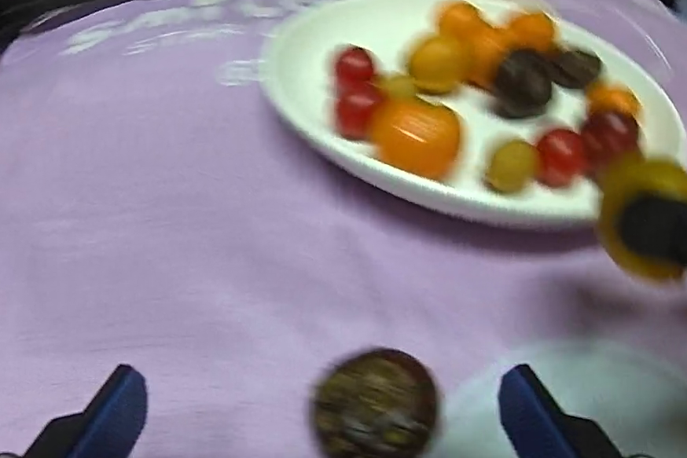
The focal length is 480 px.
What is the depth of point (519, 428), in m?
0.103
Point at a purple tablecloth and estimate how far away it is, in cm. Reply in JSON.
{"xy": [46, 207], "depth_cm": 21.6}
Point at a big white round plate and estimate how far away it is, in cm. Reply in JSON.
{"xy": [313, 129], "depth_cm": 20.2}
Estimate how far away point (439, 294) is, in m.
0.184
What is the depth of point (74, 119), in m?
0.267
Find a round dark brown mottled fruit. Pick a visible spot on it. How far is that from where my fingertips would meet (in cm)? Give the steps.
Where the fingertips would meet: at (320, 361), depth ≈ 13.1 cm
Round dark brown mottled fruit: at (374, 410), depth ≈ 13.7 cm
Ahead = object depth - fingertip depth = 13.7 - 13.1 = 0.6 cm
Right of the fingertips ≈ 1.6 cm
Down from the fingertips ≈ 1.7 cm
Total distance = √(ahead² + right² + down²) = √(0.6² + 1.6² + 1.7²) = 2.4 cm
